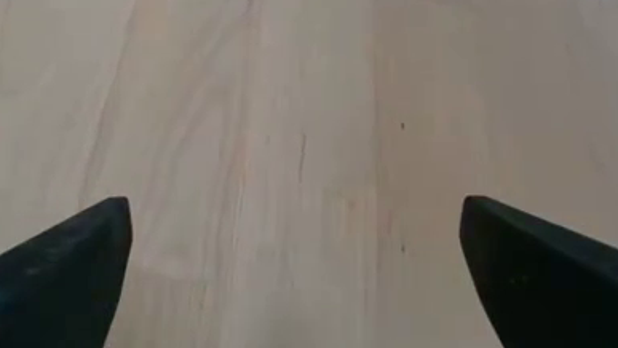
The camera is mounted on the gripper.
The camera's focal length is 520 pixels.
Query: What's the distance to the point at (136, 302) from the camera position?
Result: Depth: 140 millimetres.
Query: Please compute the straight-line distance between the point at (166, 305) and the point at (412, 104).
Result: ~117 millimetres
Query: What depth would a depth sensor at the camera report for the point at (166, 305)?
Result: I'd say 143 millimetres.
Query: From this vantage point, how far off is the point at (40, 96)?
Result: It's about 152 millimetres away.
